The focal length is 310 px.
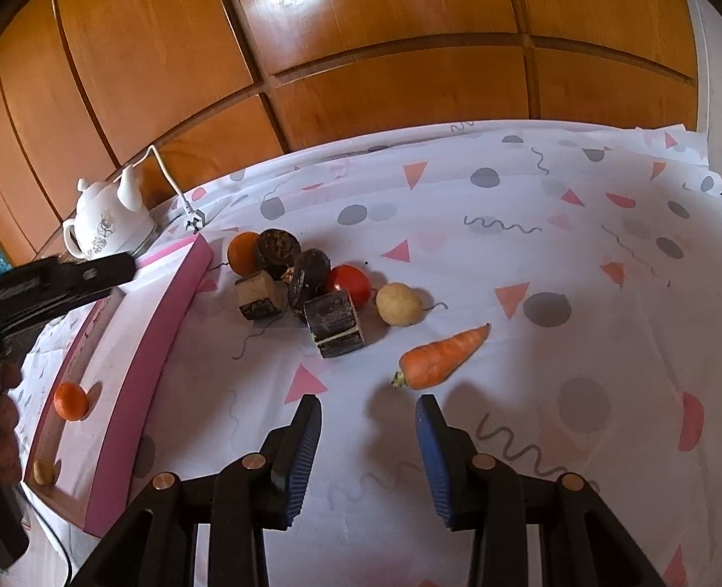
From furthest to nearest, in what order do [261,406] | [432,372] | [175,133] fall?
1. [175,133]
2. [261,406]
3. [432,372]

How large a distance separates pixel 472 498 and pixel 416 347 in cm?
9.6

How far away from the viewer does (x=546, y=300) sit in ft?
0.549

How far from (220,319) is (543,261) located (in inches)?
9.86

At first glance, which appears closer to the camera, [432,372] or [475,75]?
[432,372]

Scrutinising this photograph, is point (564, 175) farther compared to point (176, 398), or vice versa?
point (564, 175)

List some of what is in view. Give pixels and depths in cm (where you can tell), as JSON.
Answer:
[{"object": "red tomato", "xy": [349, 283]}, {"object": "white cloth", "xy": [575, 221], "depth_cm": 21.6}, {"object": "yellowish round fruit", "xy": [398, 305], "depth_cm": 17.5}, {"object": "small yellow fruit", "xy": [43, 470]}, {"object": "carrot", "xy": [442, 355], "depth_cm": 14.6}]

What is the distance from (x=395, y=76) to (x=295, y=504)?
1.526 feet

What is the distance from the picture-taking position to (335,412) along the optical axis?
0.151 m

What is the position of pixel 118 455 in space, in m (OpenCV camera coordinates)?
(-0.157, 0.098, 0.131)

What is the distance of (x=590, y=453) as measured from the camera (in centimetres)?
9.7

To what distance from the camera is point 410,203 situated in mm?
287

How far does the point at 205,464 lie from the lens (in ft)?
0.456

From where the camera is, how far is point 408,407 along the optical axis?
0.470 ft

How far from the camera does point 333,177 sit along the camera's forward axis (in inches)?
14.89

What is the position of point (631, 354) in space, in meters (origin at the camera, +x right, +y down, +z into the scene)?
(0.152, 0.030, 0.122)

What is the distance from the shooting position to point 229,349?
0.668 ft

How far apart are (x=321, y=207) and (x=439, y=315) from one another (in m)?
0.197
